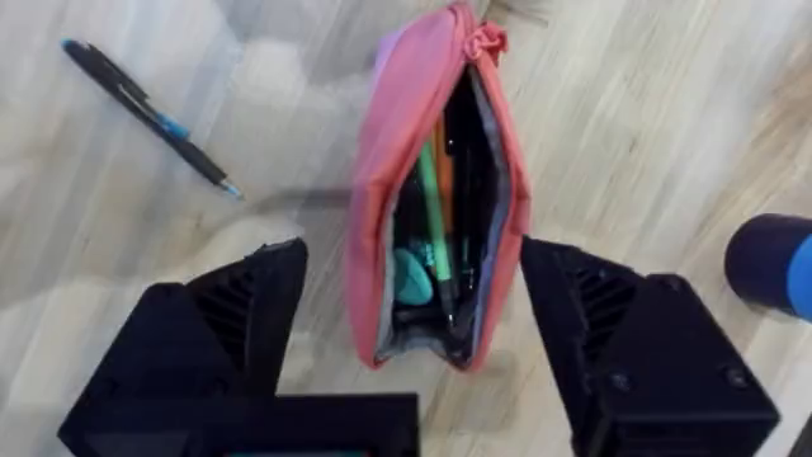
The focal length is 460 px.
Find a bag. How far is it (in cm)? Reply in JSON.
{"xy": [440, 196], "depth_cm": 30.4}
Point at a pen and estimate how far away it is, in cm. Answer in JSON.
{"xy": [103, 70], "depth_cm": 30.4}
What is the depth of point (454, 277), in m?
0.307
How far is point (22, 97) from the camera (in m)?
0.309
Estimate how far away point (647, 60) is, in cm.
34.7
